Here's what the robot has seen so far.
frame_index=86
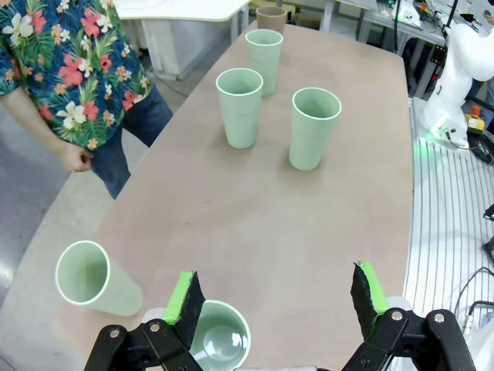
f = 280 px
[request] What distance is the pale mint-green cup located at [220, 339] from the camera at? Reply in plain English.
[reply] Roughly 15.9 in from the viewpoint.
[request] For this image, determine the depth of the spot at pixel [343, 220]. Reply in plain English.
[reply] 20.7 in, roughly.
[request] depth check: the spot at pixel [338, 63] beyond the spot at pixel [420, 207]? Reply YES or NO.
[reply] YES
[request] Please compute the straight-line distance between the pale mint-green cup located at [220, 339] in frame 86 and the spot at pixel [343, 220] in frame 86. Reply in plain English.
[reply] That's roughly 12.4 in.
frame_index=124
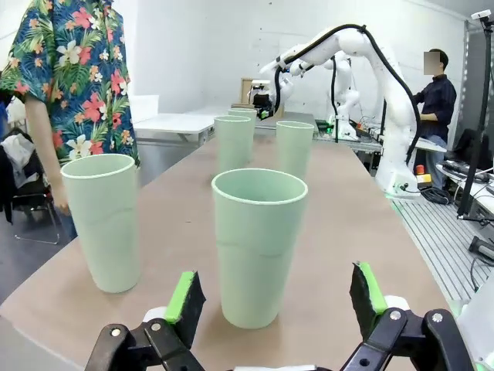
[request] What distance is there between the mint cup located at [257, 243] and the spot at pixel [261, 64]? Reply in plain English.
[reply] That's roughly 147.9 in.
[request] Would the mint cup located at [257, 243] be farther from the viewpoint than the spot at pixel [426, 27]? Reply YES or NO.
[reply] NO
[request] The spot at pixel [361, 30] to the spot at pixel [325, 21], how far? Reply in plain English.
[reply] I get 110.4 in.
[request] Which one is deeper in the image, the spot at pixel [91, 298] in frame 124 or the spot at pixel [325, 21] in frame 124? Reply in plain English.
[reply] The spot at pixel [325, 21] in frame 124.
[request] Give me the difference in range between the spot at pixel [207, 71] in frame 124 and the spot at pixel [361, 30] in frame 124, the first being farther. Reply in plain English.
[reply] The gap is 109.2 in.
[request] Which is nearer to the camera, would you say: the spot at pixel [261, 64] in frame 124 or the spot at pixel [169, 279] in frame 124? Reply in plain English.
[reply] Going with the spot at pixel [169, 279] in frame 124.
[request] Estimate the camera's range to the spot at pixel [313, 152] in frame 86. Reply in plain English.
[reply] The camera is 20.7 in from the spot at pixel [313, 152] in frame 86.
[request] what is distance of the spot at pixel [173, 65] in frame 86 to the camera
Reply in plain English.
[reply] It's 85.9 in away.
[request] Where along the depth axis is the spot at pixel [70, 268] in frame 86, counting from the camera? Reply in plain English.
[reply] 12.9 in or so.
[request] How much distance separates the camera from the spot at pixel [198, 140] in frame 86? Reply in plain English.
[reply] That's 25.1 in.
